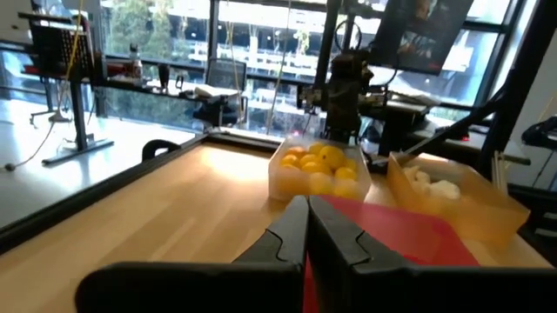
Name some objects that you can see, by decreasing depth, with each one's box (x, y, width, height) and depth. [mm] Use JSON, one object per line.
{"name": "black office chair", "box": [192, 58, 55, 69], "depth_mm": 3409}
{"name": "yellow fruit", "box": [285, 146, 22, 13], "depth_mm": 670}
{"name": "white food item", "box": [403, 165, 16, 17], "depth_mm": 634}
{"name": "white food item", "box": [415, 171, 16, 13], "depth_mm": 632}
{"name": "yellow fruit", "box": [280, 155, 19, 12], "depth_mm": 600}
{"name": "white food item", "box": [430, 180, 30, 20], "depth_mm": 562}
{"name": "clear plastic bin", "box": [268, 137, 103, 64], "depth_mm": 515}
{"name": "yellow fruit", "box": [309, 172, 24, 23], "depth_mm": 502}
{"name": "yellow fruit", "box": [332, 179, 28, 21], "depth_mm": 494}
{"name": "clear plastic bin", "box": [387, 154, 143, 92], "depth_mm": 463}
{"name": "red cutting board", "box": [304, 196, 175, 117], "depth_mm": 401}

